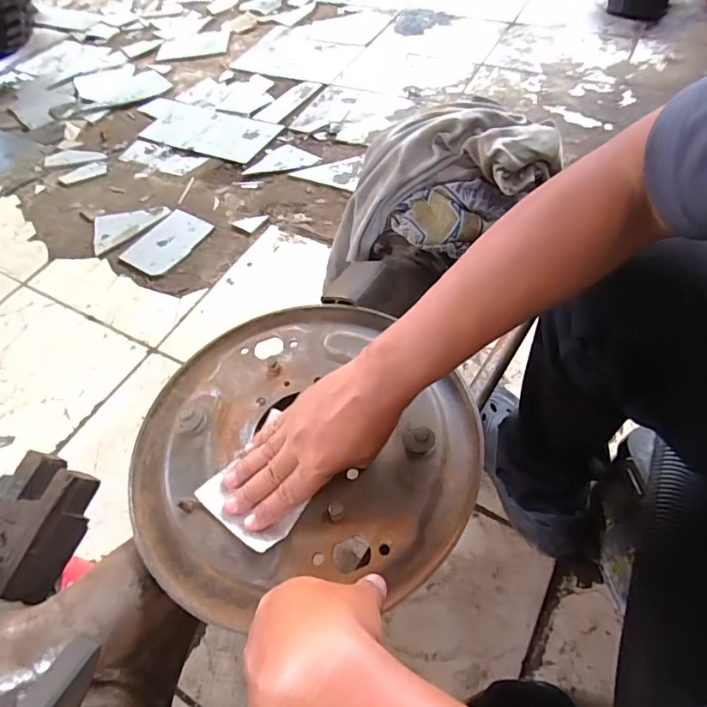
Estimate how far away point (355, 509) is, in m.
0.410
